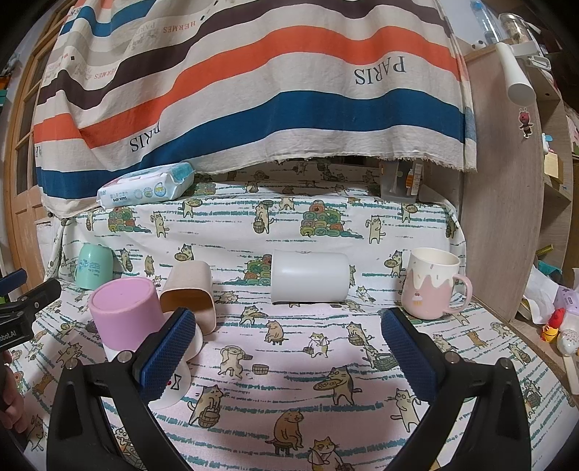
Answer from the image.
Query: Check whether the distance from the camera to pixel (430, 329) exceeds 10 cm. Answer in JSON.
Result: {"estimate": true}
Query: Check whether the distance from the camera to pixel (395, 238) exceeds 20 cm. Answer in JSON.
Result: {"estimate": true}
Query: Check whether the distance from the camera to pixel (177, 343) exceeds 4.9 cm. Answer in JSON.
Result: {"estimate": true}
Query: Check whether the distance from the camera to pixel (245, 294) exceeds 20 cm. Answer in JSON.
Result: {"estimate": true}
Query: Check whether the distance from the camera to pixel (125, 348) exceeds 20 cm. Answer in JSON.
Result: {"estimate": false}
Query: Check whether the distance from the camera to pixel (137, 242) exceeds 20 cm. Answer in JSON.
Result: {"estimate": true}
Query: Give the depth of pixel (291, 144) relative to the camera. [cm] No need to be exact. Answer in JSON.
Result: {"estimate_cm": 32}
